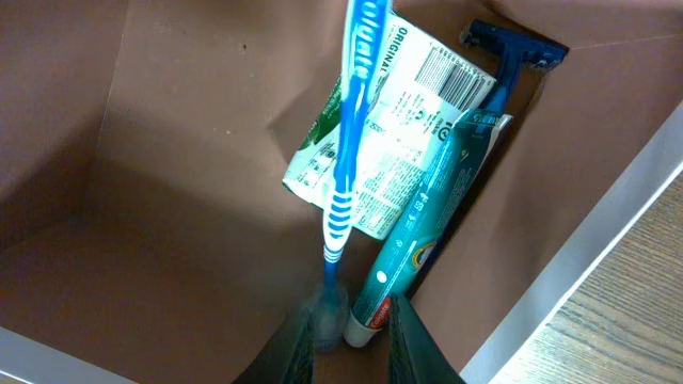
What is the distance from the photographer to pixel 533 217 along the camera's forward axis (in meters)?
0.116

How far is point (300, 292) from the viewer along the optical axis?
20.5 cm

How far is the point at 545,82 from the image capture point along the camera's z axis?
15.0 cm

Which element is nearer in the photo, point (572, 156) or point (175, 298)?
point (572, 156)

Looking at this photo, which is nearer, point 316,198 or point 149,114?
point 316,198

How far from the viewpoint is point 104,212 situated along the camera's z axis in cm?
19.7

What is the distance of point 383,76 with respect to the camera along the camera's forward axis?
0.442ft

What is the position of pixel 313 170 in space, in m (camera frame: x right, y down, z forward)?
(-0.011, -0.009, 0.150)

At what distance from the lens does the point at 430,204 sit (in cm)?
14.9

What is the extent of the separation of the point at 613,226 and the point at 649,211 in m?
0.125

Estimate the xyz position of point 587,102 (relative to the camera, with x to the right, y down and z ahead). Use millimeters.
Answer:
(83, -29, 115)

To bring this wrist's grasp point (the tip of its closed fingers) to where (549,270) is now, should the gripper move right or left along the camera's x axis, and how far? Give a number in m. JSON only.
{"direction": "right", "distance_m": 0.061}

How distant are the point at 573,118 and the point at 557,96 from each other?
21 millimetres

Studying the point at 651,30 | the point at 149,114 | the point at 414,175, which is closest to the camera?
the point at 651,30

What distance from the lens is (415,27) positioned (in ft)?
0.426

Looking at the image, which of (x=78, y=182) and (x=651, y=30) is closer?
(x=651, y=30)

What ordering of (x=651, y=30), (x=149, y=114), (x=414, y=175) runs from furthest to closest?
(x=149, y=114) > (x=414, y=175) > (x=651, y=30)

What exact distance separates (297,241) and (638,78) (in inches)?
6.22

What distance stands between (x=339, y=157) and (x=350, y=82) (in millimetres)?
30

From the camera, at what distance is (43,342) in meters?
0.132

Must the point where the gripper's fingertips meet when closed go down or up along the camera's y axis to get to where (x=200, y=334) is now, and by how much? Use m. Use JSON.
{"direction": "down", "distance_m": 0.036}

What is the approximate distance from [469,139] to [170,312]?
0.163 metres

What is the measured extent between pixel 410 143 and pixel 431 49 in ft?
0.120

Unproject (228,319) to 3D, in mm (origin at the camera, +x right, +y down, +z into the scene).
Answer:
(-59, 70, 187)

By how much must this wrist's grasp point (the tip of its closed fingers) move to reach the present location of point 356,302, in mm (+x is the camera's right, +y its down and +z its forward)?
(10, 26, 94)

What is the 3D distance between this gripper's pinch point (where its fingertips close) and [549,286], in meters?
0.060

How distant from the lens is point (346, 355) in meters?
0.191
